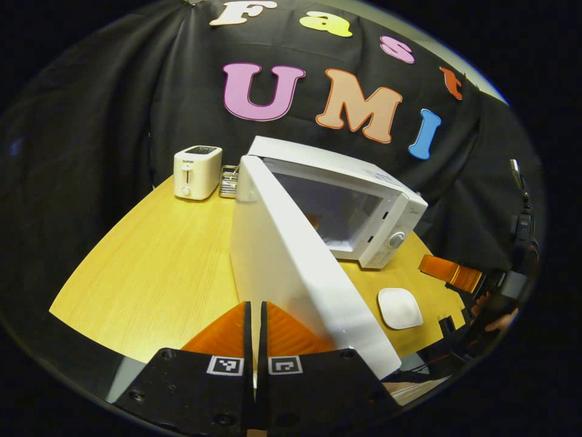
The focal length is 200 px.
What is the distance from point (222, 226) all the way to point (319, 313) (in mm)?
447

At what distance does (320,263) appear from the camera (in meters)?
0.129

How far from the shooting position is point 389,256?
459mm

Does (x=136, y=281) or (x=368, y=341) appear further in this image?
(x=136, y=281)

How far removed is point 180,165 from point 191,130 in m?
0.295

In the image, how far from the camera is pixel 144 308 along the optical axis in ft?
0.729

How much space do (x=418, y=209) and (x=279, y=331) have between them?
0.415m

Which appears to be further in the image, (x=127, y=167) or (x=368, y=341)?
(x=127, y=167)

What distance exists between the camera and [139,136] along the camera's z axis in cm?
54.4

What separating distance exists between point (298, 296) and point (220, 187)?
0.593m

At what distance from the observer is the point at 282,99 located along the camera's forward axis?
1.989 feet

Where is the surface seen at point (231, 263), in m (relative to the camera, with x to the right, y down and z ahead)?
(-0.118, 0.103, 0.369)

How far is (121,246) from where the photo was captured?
309mm

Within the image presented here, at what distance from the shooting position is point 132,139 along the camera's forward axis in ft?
1.655

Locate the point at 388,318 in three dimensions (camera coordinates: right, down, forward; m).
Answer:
(0.230, 0.245, 0.340)

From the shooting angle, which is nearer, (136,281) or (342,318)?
(342,318)

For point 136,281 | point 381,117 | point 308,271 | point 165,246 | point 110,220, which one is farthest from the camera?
point 381,117

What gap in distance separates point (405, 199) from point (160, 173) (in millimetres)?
911

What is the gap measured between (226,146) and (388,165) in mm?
711

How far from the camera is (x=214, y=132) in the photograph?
0.680 metres

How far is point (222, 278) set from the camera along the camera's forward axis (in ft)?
1.132

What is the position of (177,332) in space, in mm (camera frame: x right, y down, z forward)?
(-166, 204, 214)

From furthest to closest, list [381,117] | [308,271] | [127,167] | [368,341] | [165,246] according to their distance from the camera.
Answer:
[381,117], [127,167], [165,246], [308,271], [368,341]
